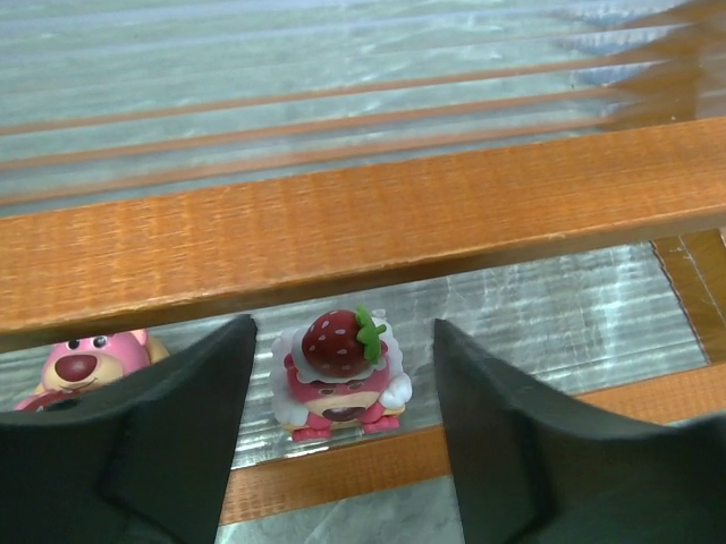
Query: From the wrist camera view, how far is the small strawberry-topped cream-cake plastic toy at (338,376) from the fingertips?
Result: About 16 millimetres straight-line.
Query: Distance between end-effector fingertips and the strawberry toy at (342,345)?
Result: About 12 millimetres.
